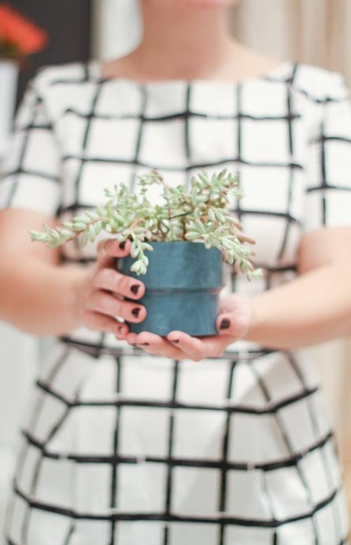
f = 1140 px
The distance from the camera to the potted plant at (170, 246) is 1140 mm.
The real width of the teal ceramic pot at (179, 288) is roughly 104 mm.
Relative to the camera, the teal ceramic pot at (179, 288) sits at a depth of 1150 mm.
